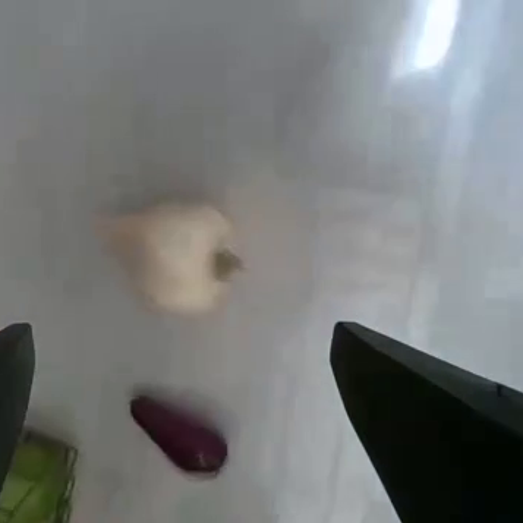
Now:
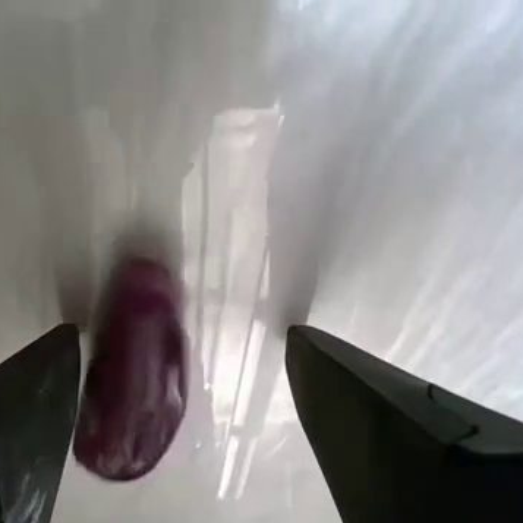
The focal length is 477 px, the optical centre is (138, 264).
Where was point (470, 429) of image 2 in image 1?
on the gripper
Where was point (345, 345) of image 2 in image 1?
on the gripper
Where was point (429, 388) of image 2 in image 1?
on the gripper
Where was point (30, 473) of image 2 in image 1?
on the gripper
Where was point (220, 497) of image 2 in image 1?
out of view
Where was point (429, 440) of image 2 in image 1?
on the gripper
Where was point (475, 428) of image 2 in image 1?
on the gripper
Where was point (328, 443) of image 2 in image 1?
on the gripper
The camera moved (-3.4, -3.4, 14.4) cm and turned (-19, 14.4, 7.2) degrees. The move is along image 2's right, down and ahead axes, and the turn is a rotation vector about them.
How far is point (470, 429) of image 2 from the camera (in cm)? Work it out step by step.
Same point in image 1: it moves with the camera, so can't triangulate
Depth: about 6.0 cm
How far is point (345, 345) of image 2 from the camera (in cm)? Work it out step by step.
Same point in image 1: it moves with the camera, so can't triangulate
Depth: about 9.2 cm
